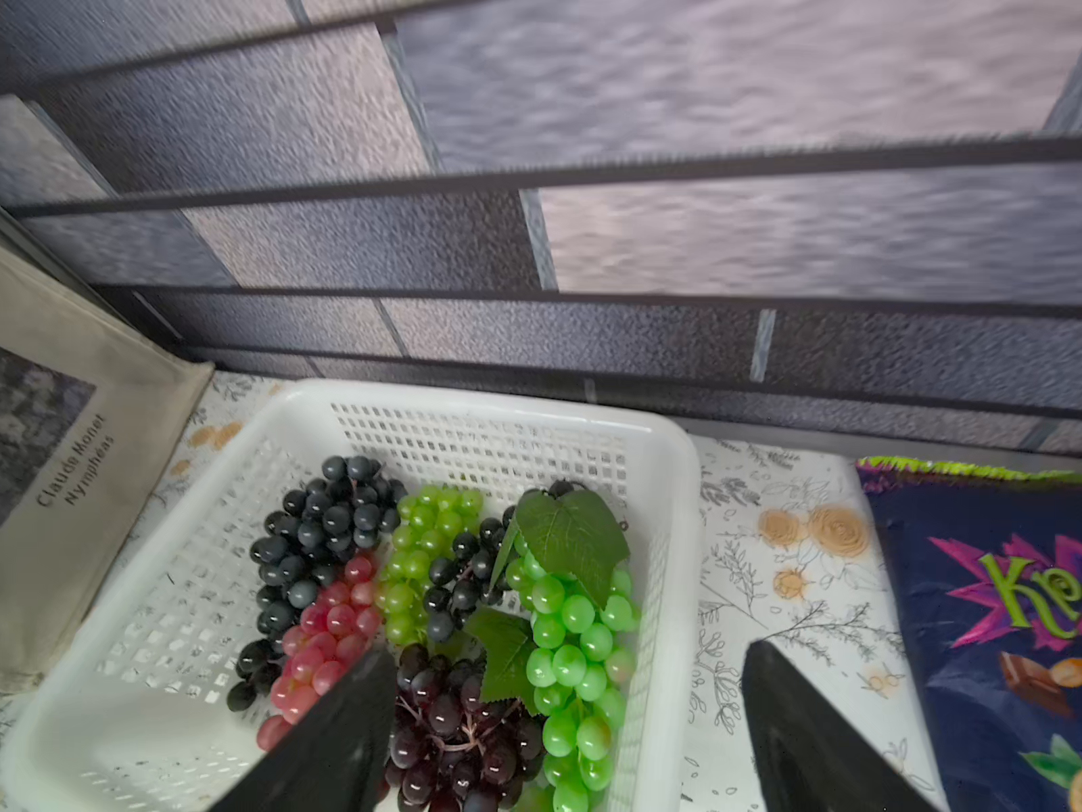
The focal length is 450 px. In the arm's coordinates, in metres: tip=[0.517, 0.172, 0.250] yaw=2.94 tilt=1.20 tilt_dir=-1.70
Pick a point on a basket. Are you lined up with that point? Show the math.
Basket: pixel (504, 415)
Going straight down, the gripper lands at: (626, 764)
Offset right in the image: about -0.069 m
Offset up in the image: about 0.187 m
Image right, in the arm's axes = (cos(yaw), sin(yaw)) = (cos(2.94), sin(2.94)) = (-0.980, 0.200)
Image up, in the arm's axes = (-sin(yaw), cos(yaw)) = (-0.200, -0.980)
Move = offset right * image right + offset up * image up = -0.069 * (-0.980, 0.200) + 0.187 * (-0.200, -0.980) = (0.030, -0.197) m
New position = tip + move = (0.517, 0.172) + (0.030, -0.197) = (0.547, -0.025) m
Distance to move = sqrt(0.030^2 + (-0.197)^2) = 0.199 m
Lined up (within 0.02 m)? 0.199 >= 0.02, so no
